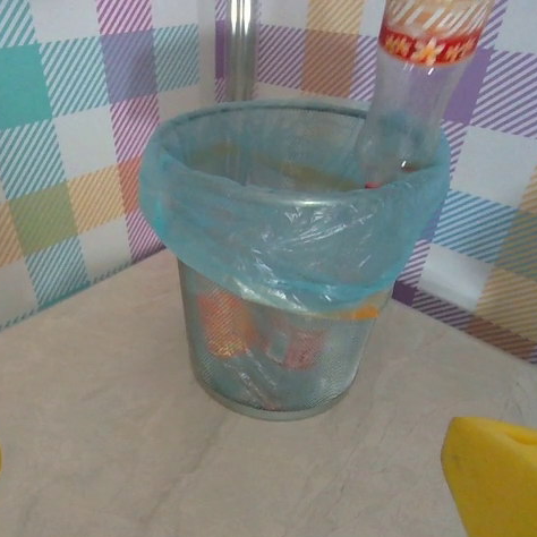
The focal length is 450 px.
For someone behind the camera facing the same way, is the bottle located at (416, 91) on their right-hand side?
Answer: Yes
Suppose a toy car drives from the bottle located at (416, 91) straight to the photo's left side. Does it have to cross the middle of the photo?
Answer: Yes
